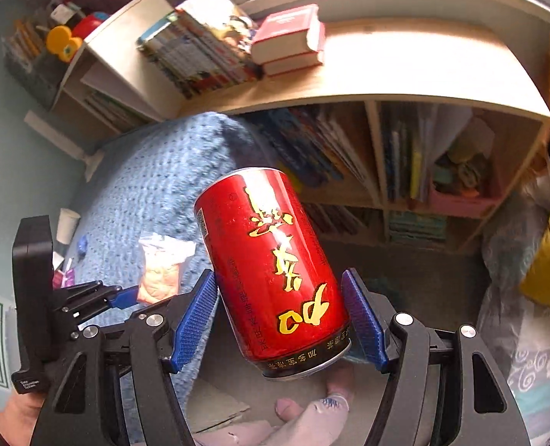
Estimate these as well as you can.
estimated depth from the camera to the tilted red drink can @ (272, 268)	4.0 inches.
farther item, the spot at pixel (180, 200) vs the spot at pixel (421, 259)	The spot at pixel (421, 259).
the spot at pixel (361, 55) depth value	11.6 inches.
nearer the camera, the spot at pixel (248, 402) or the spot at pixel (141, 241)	The spot at pixel (141, 241).
